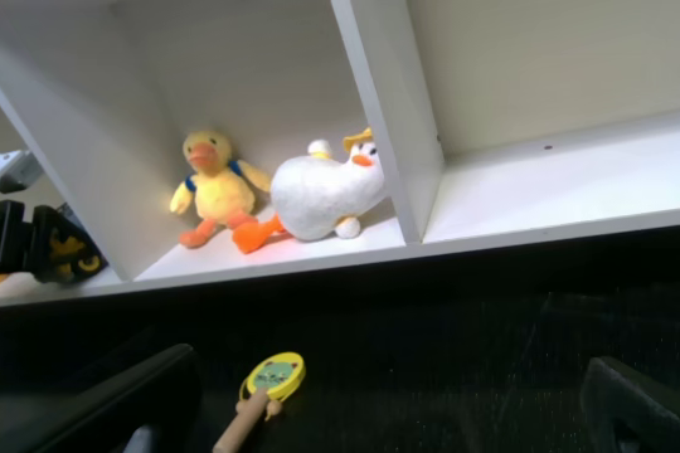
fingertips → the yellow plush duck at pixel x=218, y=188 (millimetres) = 419
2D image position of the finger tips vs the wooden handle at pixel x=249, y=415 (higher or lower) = higher
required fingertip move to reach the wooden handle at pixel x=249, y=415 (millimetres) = left: 115, down: 199, forward: 133
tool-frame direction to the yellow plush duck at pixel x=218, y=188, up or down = down
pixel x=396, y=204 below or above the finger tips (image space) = above
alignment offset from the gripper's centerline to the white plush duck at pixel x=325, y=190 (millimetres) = left: 66, down: 63
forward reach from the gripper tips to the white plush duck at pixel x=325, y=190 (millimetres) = 250
